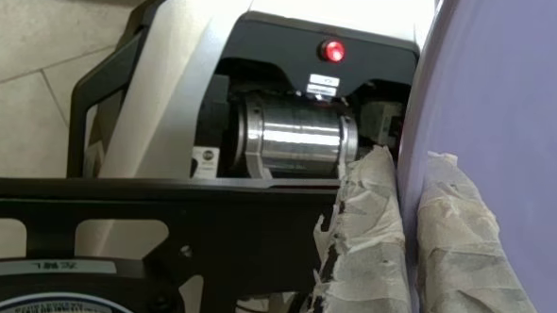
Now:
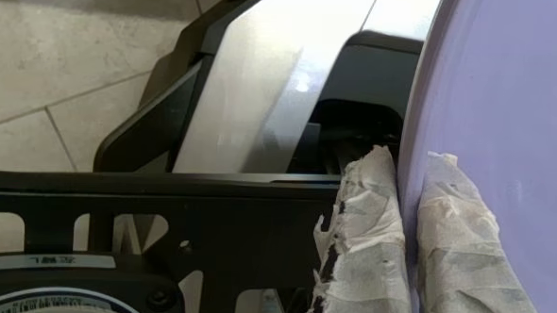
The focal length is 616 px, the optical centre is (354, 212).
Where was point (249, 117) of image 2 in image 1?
[173, 69]
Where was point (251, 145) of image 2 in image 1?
[175, 88]
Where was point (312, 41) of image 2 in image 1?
[214, 19]
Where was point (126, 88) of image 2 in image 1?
[99, 56]
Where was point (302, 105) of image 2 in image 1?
[209, 62]
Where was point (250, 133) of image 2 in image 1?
[174, 80]
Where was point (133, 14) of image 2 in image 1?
[104, 3]
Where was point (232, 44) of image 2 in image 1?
[161, 21]
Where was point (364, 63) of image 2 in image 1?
[252, 35]
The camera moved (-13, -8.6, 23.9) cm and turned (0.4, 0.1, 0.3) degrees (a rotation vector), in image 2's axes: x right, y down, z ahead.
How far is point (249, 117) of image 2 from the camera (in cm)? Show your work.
Match in image 1: (173, 69)
Lens distortion: small
Corrected for the turn = (173, 69) rotated by (-0.4, -0.1, -0.3) degrees = (171, 74)
Parallax in x = 171 - 249 = -78 px
Pixels from centre = 171 - 354 = -183 px
Depth = (focal length * move right - pixels from centre * move ahead) / parallax = (616 * (-13) - (-183) * 23.9) / (-78) = (-8008 - (-4373.7)) / (-78) = -3634.3 / (-78) = 46.6 cm
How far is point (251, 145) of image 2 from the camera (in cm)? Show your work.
Match in image 1: (175, 88)
Lens distortion: small
Corrected for the turn = (175, 88) rotated by (-0.4, -0.1, -0.3) degrees = (173, 93)
Parallax in x = 173 - 251 = -78 px
Pixels from centre = 173 - 354 = -181 px
Depth = (focal length * move right - pixels from centre * move ahead) / parallax = (616 * (-13) - (-181) * 23.9) / (-78) = (-8008 - (-4325.9)) / (-78) = -3682.1 / (-78) = 47.2 cm
